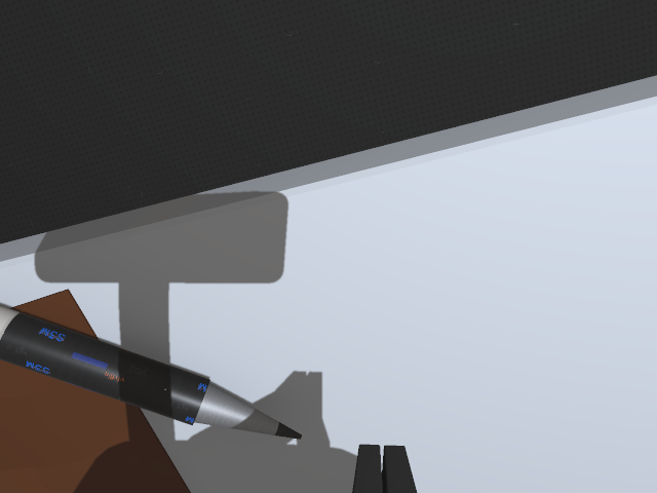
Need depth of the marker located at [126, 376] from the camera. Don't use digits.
twenty-one centimetres
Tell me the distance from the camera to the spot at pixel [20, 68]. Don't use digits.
seventy-seven centimetres
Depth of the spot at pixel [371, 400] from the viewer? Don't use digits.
twenty-three centimetres
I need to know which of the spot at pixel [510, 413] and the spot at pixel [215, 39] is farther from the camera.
the spot at pixel [215, 39]
